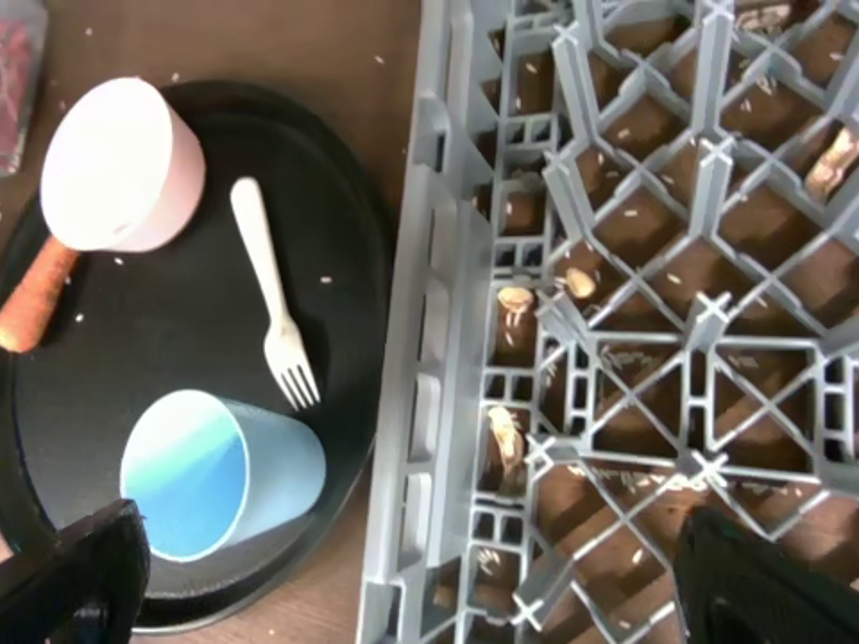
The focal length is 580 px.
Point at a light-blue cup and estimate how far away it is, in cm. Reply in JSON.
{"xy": [222, 462], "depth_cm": 31.3}
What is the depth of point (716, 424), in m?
0.252
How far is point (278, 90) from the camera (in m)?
0.407
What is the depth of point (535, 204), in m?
0.308
